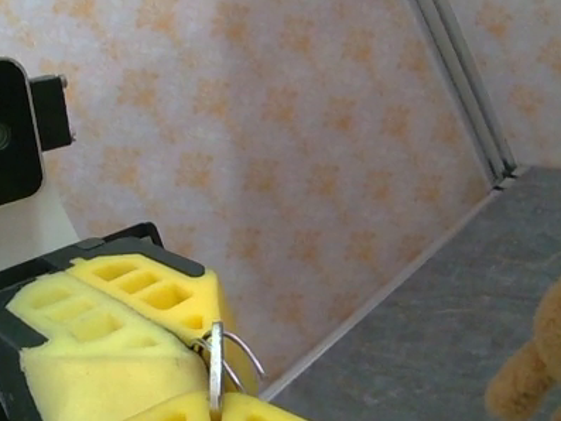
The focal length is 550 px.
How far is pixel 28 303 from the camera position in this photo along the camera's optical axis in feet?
0.418

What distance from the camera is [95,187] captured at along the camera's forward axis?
64.5 cm

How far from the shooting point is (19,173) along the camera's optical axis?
0.508ft

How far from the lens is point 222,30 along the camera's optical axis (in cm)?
68.0

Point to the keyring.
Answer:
(245, 351)

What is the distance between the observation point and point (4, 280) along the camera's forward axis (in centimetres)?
15.1

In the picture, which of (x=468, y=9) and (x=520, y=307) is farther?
(x=468, y=9)

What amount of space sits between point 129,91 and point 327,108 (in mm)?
271

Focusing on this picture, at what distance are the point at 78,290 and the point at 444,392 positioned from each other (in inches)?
21.24

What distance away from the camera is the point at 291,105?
0.741 meters

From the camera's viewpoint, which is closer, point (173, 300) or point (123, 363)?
point (123, 363)

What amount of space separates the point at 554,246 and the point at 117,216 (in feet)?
1.718

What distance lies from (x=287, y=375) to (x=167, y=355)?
2.249ft

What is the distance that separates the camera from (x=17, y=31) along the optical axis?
575 mm

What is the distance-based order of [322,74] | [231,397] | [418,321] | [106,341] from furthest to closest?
[322,74], [418,321], [106,341], [231,397]

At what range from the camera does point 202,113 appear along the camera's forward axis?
0.689 meters

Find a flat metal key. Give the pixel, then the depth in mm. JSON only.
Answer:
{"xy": [216, 369], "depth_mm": 89}

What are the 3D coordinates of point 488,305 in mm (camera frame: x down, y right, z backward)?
(110, 237, -663)

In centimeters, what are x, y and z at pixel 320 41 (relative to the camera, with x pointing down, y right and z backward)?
(-22.3, 5.0, -74.2)
